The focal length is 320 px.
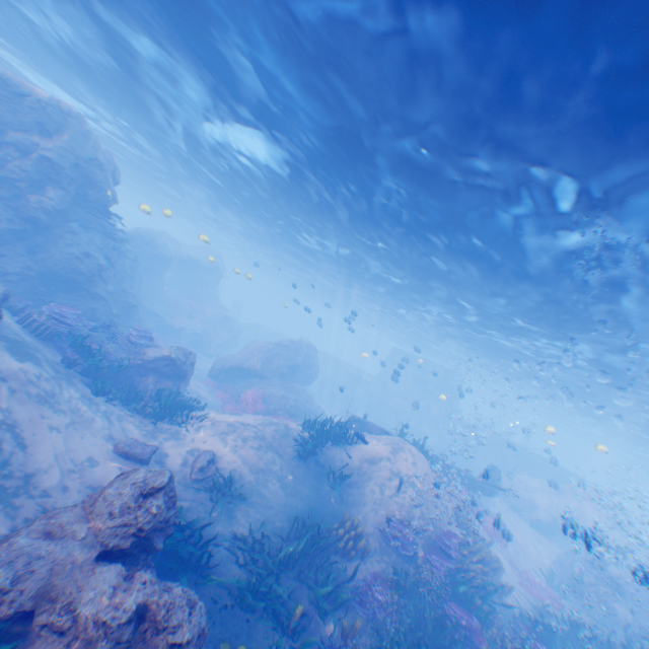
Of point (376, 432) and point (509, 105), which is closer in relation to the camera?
point (509, 105)

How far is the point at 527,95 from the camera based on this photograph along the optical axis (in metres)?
7.15

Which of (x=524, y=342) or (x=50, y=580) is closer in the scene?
(x=50, y=580)

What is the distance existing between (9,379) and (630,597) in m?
28.6

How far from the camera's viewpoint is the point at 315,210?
18750mm

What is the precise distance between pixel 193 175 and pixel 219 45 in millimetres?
15124

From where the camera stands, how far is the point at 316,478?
40.1 feet

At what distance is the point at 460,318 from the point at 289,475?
1825cm

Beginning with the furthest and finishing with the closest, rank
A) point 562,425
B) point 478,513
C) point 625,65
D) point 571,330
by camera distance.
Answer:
point 562,425
point 571,330
point 478,513
point 625,65

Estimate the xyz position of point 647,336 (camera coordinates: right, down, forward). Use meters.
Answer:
(13.92, 0.50, 13.98)

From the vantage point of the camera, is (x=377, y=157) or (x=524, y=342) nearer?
(x=377, y=157)

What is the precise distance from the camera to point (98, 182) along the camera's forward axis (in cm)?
1539

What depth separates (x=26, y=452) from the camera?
7027 mm

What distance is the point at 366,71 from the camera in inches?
337

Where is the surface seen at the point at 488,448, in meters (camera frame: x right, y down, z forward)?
(17.22, 13.06, 34.12)

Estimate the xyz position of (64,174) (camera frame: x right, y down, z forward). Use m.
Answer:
(-11.12, -6.40, 13.88)

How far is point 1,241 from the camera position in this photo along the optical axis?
13.5 metres

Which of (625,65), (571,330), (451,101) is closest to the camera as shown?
(625,65)

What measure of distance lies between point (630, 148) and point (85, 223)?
66.9 ft

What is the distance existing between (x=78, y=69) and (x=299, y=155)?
43.3 feet

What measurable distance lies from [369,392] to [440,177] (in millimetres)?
30546

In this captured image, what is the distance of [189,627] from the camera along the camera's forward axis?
483 centimetres

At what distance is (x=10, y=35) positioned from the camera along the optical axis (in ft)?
55.5
